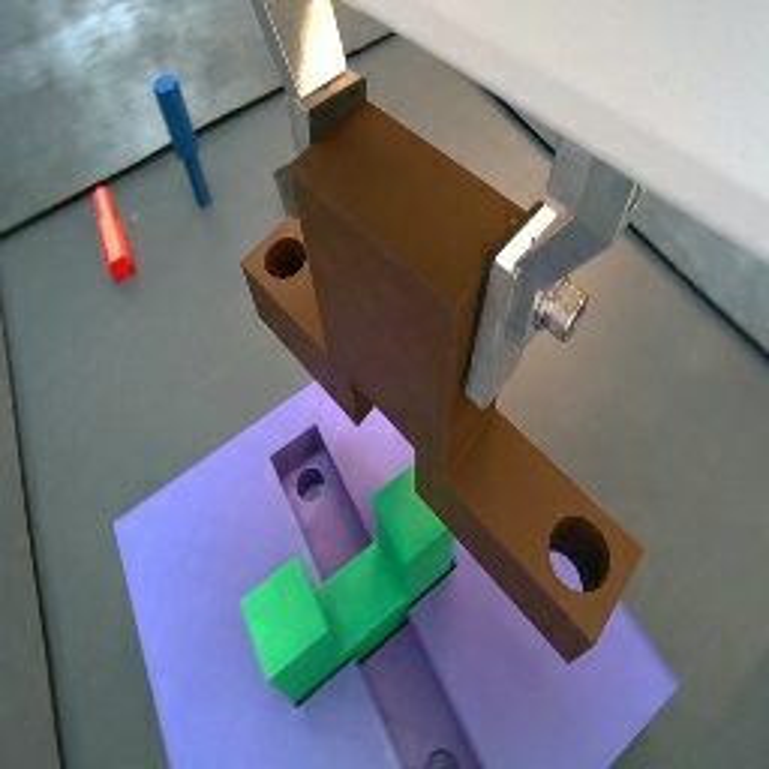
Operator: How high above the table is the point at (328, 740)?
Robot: 5.3 centimetres.
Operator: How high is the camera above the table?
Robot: 32.0 centimetres.
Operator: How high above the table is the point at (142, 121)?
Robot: 2.5 centimetres.
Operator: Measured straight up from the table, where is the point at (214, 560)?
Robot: 5.3 centimetres.
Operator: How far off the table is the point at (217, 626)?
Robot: 5.4 centimetres.
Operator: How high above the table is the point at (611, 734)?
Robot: 5.3 centimetres.
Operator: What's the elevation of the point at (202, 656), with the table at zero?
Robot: 5.4 centimetres.
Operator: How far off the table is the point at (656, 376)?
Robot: 0.0 centimetres.
